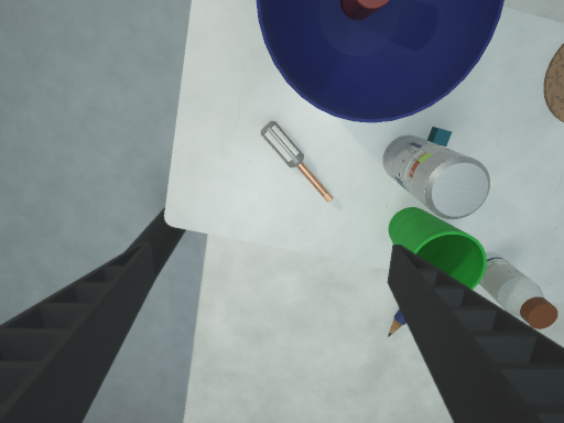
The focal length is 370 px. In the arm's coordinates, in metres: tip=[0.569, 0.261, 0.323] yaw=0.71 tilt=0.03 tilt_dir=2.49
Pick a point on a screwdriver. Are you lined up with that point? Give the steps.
Screwdriver: pixel (291, 154)
Going straight down, the gripper lands at: (275, 149)
Gap right in the picture ~ 0.017 m
Gap up in the picture ~ -0.004 m
Picture right, in the arm's axes = (cos(yaw), sin(yaw)) = (cos(0.71), sin(0.71)) = (0.758, 0.652)
Picture up, in the arm's axes = (-sin(yaw), cos(yaw)) = (-0.652, 0.758)
Move = gap right * picture right + gap up * picture up = 0.017 * (0.758, 0.652) + (-0.004) * (-0.652, 0.758) = (0.015, 0.008) m
New position = tip + move = (0.569, 0.261) + (0.015, 0.008) = (0.584, 0.269) m
Distance to move = sqrt(0.015**2 + 0.008**2) = 0.017 m
Lined up (within 0.02 m)? 0.017 < 0.02, so yes
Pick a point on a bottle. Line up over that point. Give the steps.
Bottle: pixel (517, 292)
Going straight down, the gripper lands at: (275, 149)
Gap right in the picture ~ 0.259 m
Gap up in the picture ~ -0.136 m
Picture right, in the arm's axes = (cos(yaw), sin(yaw)) = (cos(0.71), sin(0.71)) = (0.758, 0.652)
Picture up, in the arm's axes = (-sin(yaw), cos(yaw)) = (-0.652, 0.758)
Move = gap right * picture right + gap up * picture up = 0.259 * (0.758, 0.652) + (-0.136) * (-0.652, 0.758) = (0.285, 0.066) m
New position = tip + move = (0.569, 0.261) + (0.285, 0.066) = (0.854, 0.327) m
Distance to move = sqrt(0.285**2 + 0.066**2) = 0.293 m
Lined up before moving (within 0.02 m)? 0.293 >= 0.02, so no
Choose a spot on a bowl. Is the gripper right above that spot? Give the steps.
Bowl: pixel (377, 52)
Going straight down, the gripper lands at: (275, 149)
Gap right in the picture ~ 0.104 m
Gap up in the picture ~ 0.101 m
Picture right, in the arm's axes = (cos(yaw), sin(yaw)) = (cos(0.71), sin(0.71)) = (0.758, 0.652)
Picture up, in the arm's axes = (-sin(yaw), cos(yaw)) = (-0.652, 0.758)
Move = gap right * picture right + gap up * picture up = 0.104 * (0.758, 0.652) + 0.101 * (-0.652, 0.758) = (0.013, 0.144) m
New position = tip + move = (0.569, 0.261) + (0.013, 0.144) = (0.582, 0.405) m
Distance to move = sqrt(0.013**2 + 0.144**2) = 0.145 m
Lined up (within 0.02 m)? 0.145 >= 0.02, so no
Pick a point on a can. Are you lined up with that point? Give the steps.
Can: pixel (437, 176)
Going straight down, the gripper lands at: (275, 149)
Gap right in the picture ~ 0.130 m
Gap up in the picture ~ 0.002 m
Picture right, in the arm's axes = (cos(yaw), sin(yaw)) = (cos(0.71), sin(0.71)) = (0.758, 0.652)
Picture up, in the arm's axes = (-sin(yaw), cos(yaw)) = (-0.652, 0.758)
Move = gap right * picture right + gap up * picture up = 0.130 * (0.758, 0.652) + 0.002 * (-0.652, 0.758) = (0.097, 0.086) m
New position = tip + move = (0.569, 0.261) + (0.097, 0.086) = (0.666, 0.347) m
Distance to move = sqrt(0.097**2 + 0.086**2) = 0.130 m
Lined up (within 0.02 m)? 0.130 >= 0.02, so no
